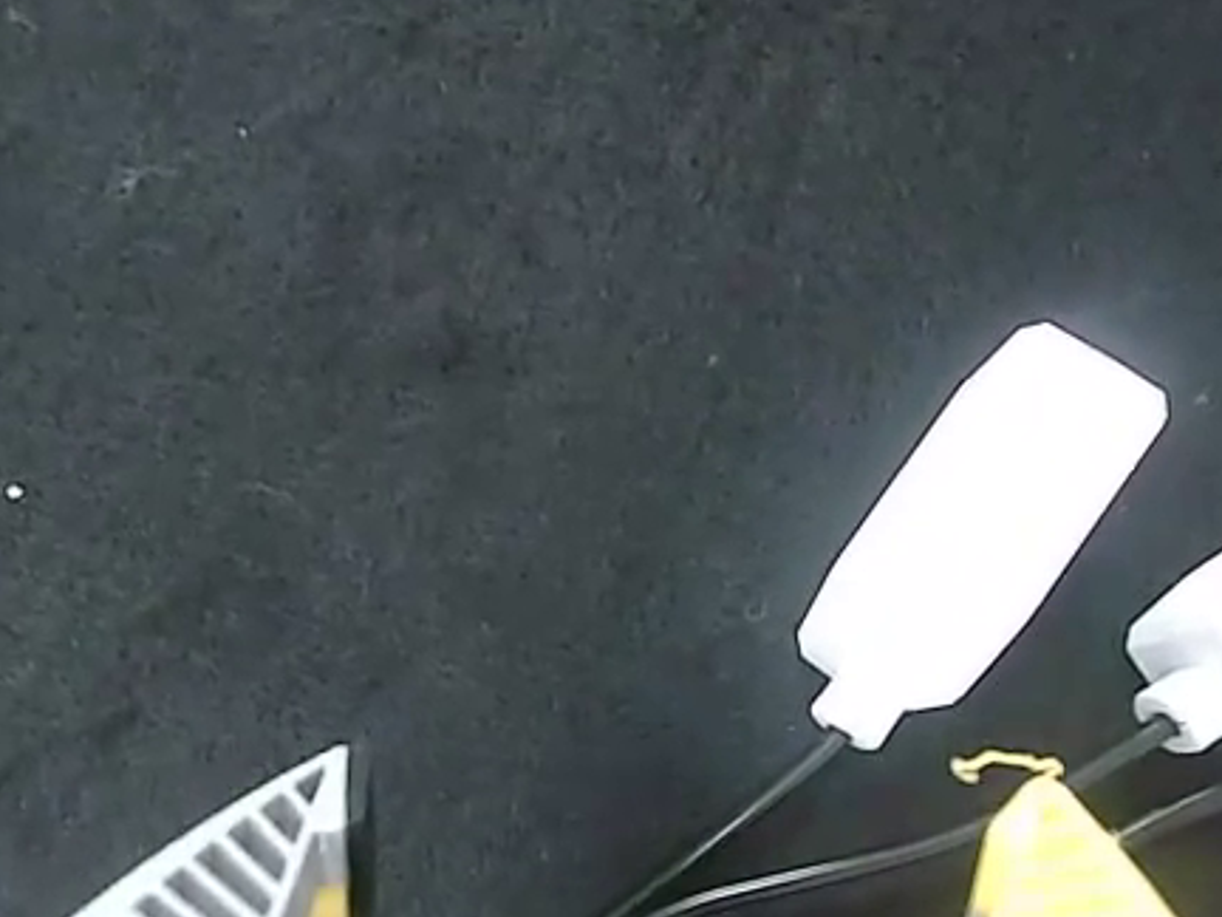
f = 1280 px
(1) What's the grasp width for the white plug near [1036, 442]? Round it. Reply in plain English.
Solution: 2 cm, roughly.
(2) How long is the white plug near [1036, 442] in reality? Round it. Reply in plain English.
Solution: It comes to about 6 cm.
